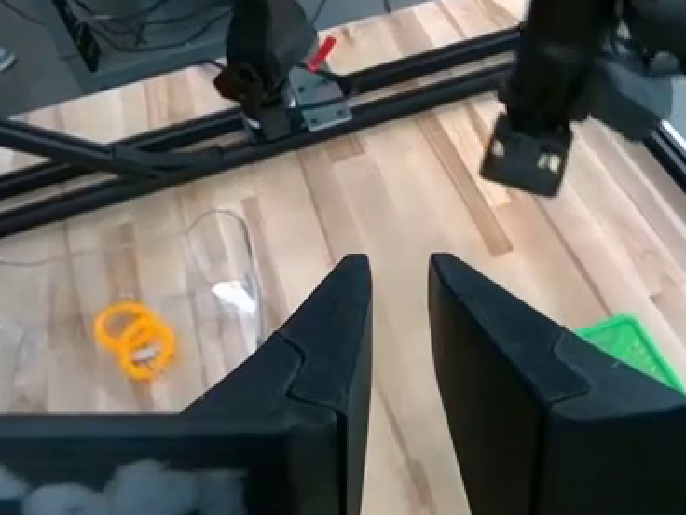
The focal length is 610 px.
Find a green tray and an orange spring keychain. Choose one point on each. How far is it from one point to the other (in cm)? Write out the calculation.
Green tray: at (619, 334), depth ≈ 47.0 cm
Orange spring keychain: at (146, 336), depth ≈ 54.5 cm
Offset in the image plane ≈ 39.4 cm
Depth offset = 54.5 − 47.0 = 7.5 cm
Distance = √(offset in the image plane² + depth offset²) = √(39.4² + 7.5²) = 40.1 cm
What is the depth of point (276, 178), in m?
0.65
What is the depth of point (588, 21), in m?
0.38
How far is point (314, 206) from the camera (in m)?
0.62
